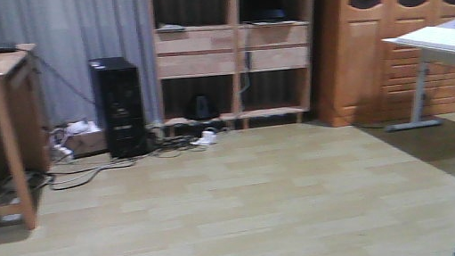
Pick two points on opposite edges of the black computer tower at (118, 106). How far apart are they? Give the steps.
Physical size ≈ 66.9 cm
Endpoints: (111, 58), (126, 156)
Size in pixels = √((126 - 111)² + (156 - 58)²) = 99 px
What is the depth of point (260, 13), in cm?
328.1
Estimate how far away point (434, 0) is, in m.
3.238
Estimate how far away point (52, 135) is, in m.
2.961
